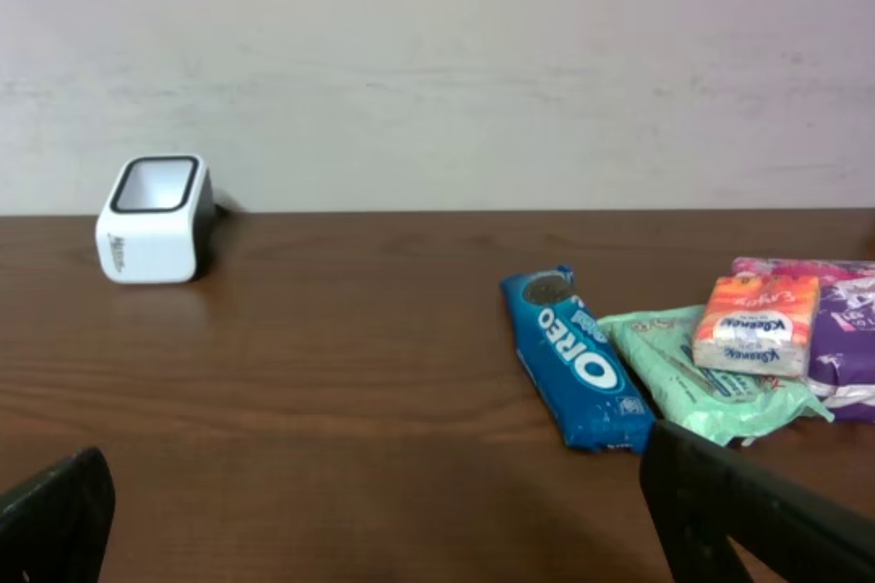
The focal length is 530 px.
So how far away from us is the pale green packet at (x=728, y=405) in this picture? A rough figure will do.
Approximately 29 cm

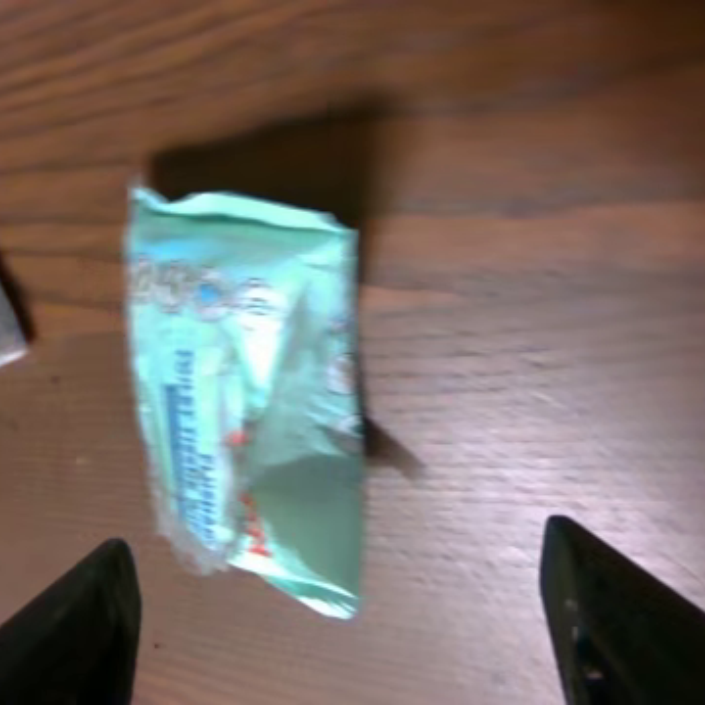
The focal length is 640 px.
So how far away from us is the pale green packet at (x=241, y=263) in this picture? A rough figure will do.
Approximately 15 cm

